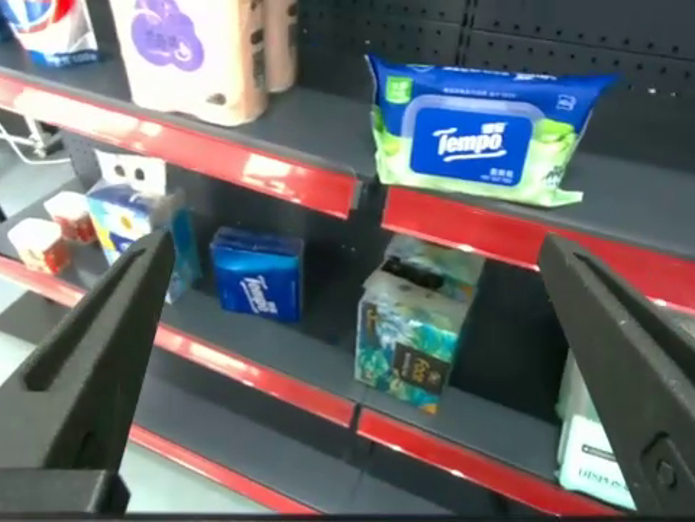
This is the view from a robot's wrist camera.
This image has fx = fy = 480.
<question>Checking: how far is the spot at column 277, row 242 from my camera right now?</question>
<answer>approx. 752mm</answer>
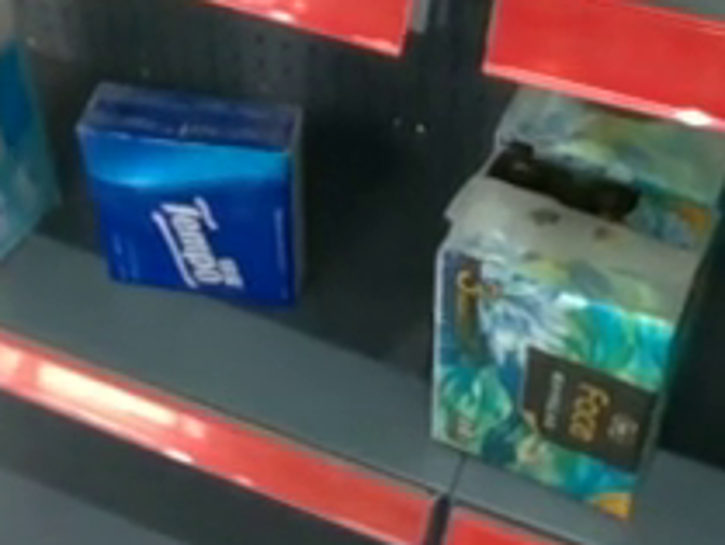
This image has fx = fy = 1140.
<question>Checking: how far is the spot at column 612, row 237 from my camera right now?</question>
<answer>approx. 609mm</answer>
